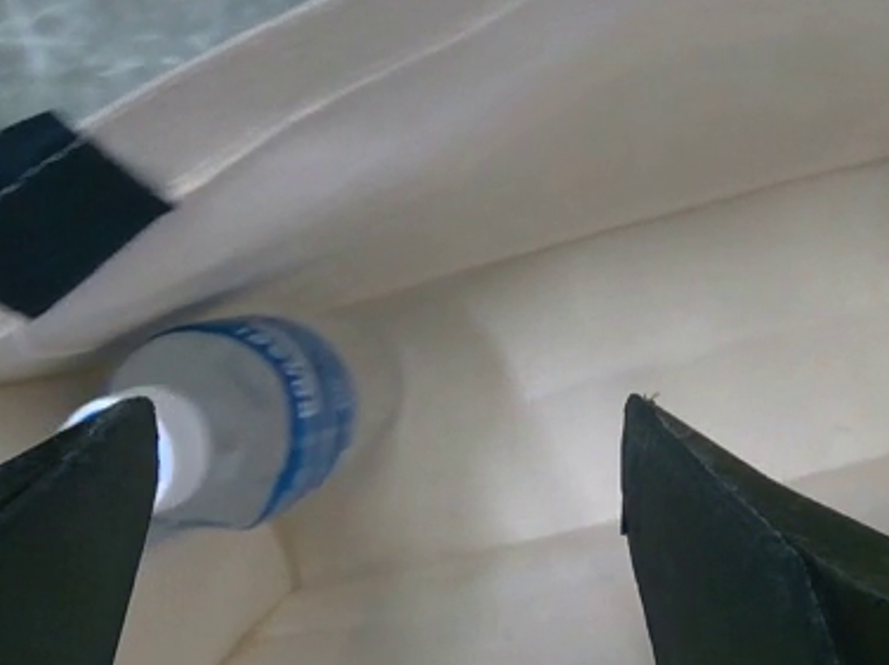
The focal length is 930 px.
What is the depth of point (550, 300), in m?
0.40
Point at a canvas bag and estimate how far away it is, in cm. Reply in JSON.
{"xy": [574, 225], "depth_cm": 37.6}
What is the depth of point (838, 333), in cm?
38.1
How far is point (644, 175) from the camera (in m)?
0.33
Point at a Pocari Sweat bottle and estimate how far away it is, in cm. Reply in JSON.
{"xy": [270, 402], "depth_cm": 25.0}
